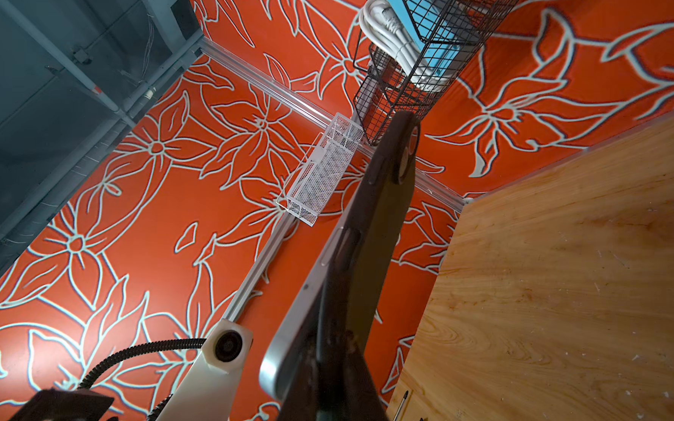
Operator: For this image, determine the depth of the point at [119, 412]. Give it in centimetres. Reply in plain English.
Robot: Measured from the camera, the point at [119, 412] is 57.1 centimetres away.
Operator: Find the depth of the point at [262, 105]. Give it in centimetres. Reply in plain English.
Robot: From the lens, the point at [262, 105] is about 78.6 centimetres away.
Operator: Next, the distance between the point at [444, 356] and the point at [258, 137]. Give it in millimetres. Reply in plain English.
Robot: From the point at [444, 356] to the point at [258, 137] it is 696 millimetres.
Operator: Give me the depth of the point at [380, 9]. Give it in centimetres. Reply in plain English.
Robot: The depth of the point at [380, 9] is 36.2 centimetres.
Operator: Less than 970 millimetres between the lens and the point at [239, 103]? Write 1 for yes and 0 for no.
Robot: 1
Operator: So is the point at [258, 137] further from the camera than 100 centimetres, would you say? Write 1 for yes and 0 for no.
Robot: 0
